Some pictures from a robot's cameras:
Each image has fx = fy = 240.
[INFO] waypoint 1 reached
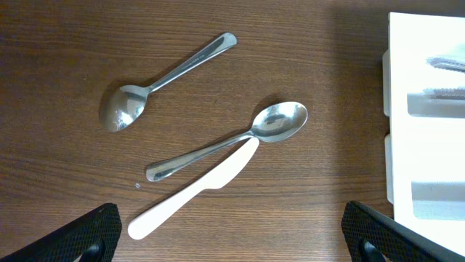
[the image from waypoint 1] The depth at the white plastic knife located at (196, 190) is 268 mm.
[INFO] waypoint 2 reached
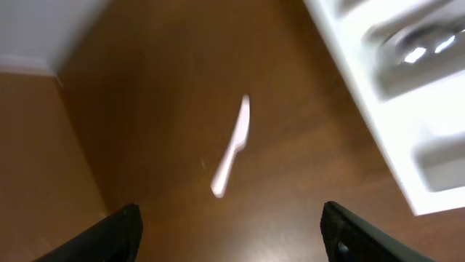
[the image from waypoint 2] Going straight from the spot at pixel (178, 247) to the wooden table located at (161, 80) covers 335 mm.
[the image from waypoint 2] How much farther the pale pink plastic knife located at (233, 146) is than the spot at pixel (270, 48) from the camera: 53 mm.
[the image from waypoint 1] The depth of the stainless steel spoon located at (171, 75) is 280 mm.
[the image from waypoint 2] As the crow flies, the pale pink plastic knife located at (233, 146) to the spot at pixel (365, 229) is 315 mm.
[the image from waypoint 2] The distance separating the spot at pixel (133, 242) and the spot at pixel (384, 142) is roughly 246 mm.
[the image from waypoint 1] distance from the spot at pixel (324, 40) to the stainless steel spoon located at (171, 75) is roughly 196 mm
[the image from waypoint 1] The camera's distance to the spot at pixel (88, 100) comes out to 276 mm.
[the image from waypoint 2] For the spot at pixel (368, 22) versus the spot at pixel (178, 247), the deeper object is the spot at pixel (178, 247).
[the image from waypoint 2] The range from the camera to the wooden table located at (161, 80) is 427 mm.
